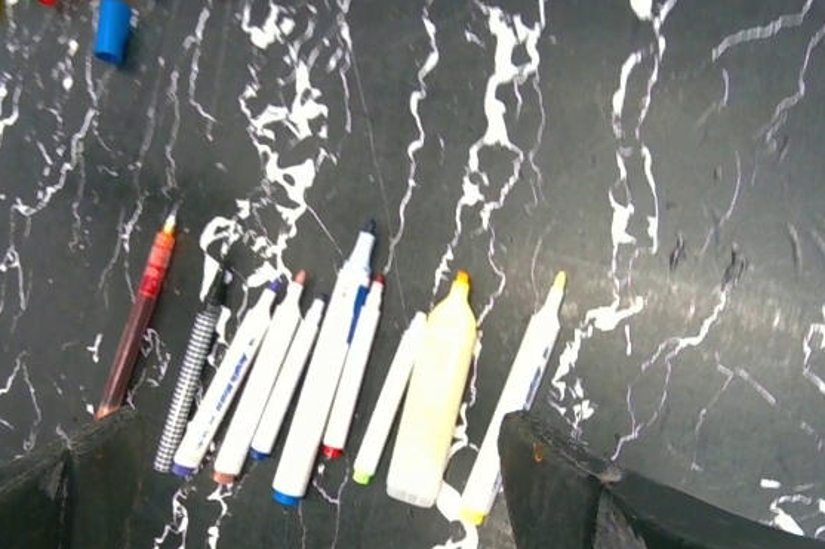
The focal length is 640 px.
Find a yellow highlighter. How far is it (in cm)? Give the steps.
Pixel: (442, 366)
Edge pixels: (409, 504), (463, 272)
Size in pixels = √((463 - 409)² + (504 - 272)²) = 238 px
True size ≈ 10.4 cm
Depth = focal length · true size / size in pixels = 640 · 10.4 / 238 = 28.0 cm
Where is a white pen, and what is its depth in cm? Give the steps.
Pixel: (525, 376)
Edge pixels: (469, 520), (564, 273)
Size in pixels = √((564 - 469)² + (520 - 273)²) = 265 px
True size ≈ 11.2 cm
Depth = focal length · true size / size in pixels = 640 · 11.2 / 265 = 27.0 cm
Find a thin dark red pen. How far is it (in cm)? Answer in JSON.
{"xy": [162, 247], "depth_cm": 34.2}
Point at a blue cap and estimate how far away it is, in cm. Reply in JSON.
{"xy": [114, 14], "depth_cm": 35.9}
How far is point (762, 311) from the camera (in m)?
0.24
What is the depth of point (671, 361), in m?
0.26
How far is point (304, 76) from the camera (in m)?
0.33
